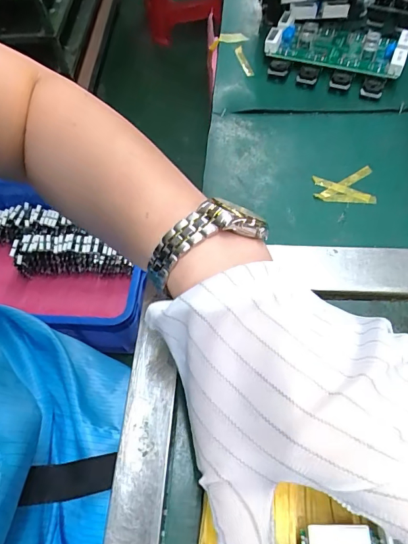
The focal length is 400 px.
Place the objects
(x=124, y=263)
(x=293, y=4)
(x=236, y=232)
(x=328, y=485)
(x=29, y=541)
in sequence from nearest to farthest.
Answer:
1. (x=328, y=485)
2. (x=236, y=232)
3. (x=29, y=541)
4. (x=293, y=4)
5. (x=124, y=263)

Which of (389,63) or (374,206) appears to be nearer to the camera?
(374,206)

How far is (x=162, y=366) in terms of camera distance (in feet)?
0.687

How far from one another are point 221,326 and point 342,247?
0.388ft

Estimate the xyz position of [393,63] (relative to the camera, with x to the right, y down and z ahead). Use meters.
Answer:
(0.143, -0.157, 0.303)

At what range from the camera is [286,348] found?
149 millimetres

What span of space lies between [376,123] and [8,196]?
1.115 meters

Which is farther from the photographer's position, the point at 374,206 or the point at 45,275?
the point at 45,275

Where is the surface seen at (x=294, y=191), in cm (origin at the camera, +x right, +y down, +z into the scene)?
(6.0, -5.3, 26.7)

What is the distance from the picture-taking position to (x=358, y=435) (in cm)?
12.9

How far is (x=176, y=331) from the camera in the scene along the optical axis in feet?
0.560

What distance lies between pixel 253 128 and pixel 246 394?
219mm

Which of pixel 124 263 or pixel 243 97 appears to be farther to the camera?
pixel 124 263

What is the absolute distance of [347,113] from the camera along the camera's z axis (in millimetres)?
307

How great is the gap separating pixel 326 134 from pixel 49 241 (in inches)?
37.56

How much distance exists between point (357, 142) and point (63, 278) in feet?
3.383

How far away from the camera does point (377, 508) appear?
12.5cm

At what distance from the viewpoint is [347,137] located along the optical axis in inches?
11.49

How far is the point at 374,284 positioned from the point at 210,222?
4.27 inches

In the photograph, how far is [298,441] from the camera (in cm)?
13.3

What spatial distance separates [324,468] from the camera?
13.1cm

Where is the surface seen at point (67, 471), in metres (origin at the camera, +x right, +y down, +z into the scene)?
(-0.093, 0.136, 0.271)

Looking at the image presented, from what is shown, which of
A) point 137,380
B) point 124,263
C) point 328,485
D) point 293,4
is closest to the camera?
point 328,485
